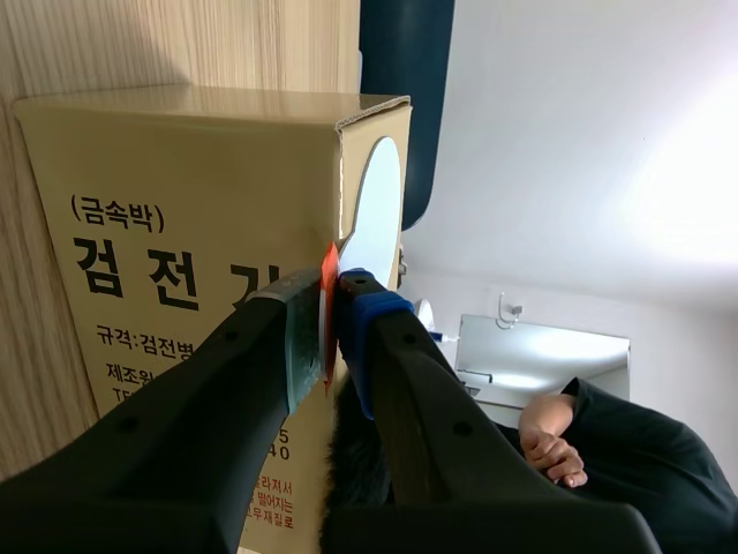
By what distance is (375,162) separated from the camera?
148 millimetres

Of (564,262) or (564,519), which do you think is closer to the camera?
(564,519)

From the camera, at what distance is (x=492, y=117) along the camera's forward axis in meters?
1.442

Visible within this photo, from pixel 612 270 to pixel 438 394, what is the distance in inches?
94.73

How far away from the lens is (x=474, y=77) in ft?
4.304

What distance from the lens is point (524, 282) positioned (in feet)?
8.345

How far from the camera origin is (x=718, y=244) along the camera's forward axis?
1.778 meters

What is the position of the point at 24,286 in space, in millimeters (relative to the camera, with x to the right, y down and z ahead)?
(-119, 4, 151)

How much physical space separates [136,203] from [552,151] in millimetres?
1588

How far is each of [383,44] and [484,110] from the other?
2.779 ft

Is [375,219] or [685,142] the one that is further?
[685,142]

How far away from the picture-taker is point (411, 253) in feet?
8.282

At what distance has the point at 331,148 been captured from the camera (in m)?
0.114

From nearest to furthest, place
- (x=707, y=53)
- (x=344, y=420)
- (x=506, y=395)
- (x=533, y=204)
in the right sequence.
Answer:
(x=344, y=420)
(x=707, y=53)
(x=533, y=204)
(x=506, y=395)

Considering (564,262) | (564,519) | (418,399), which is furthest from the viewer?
(564,262)

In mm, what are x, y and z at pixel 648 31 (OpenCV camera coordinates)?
(656, -585, 1073)

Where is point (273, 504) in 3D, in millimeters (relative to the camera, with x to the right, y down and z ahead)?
(-40, 89, 173)

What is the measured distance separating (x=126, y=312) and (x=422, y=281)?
260.4 cm

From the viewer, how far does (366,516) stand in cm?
4.5

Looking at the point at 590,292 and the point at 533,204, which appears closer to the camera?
the point at 533,204

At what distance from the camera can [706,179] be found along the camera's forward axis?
4.795 ft

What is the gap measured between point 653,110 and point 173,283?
1.486 meters

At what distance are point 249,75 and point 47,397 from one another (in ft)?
0.668
